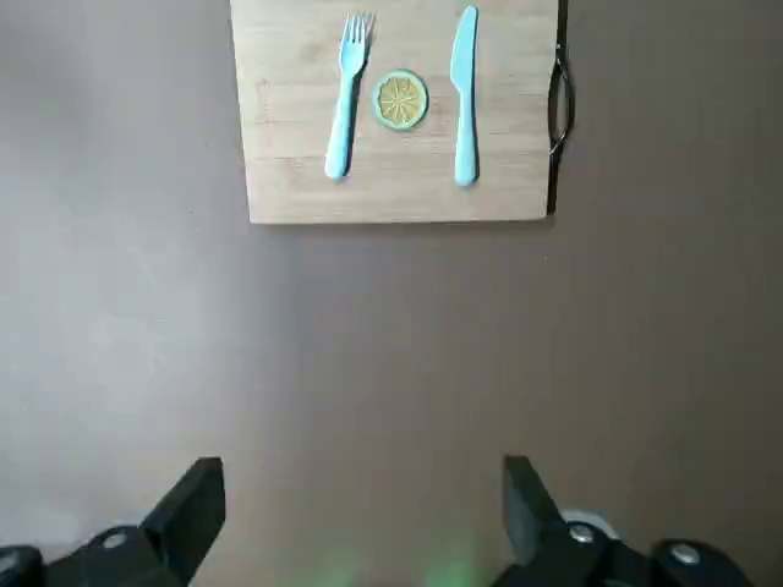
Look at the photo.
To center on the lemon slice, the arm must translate right.
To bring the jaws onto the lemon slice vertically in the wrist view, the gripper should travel 226 millimeters up.
